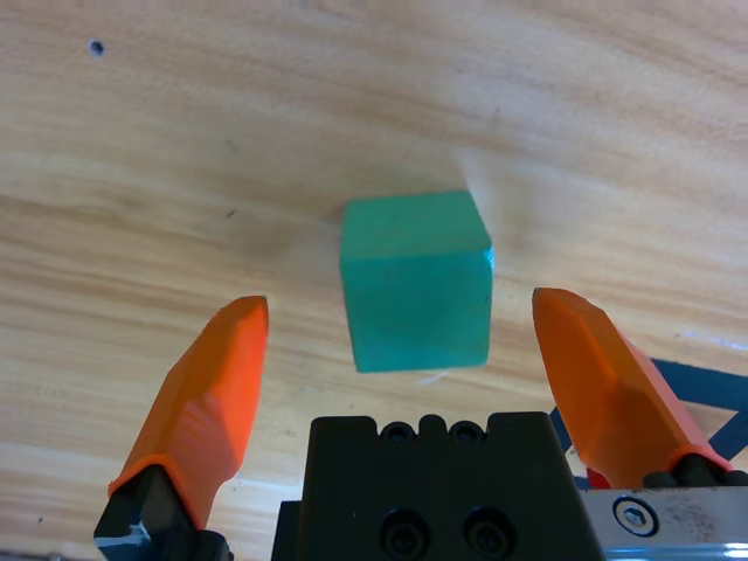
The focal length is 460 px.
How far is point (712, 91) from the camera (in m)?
0.133
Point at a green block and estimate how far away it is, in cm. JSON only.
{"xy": [417, 279], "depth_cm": 12.1}
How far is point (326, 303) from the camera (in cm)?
17.6
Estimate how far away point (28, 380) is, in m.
0.201
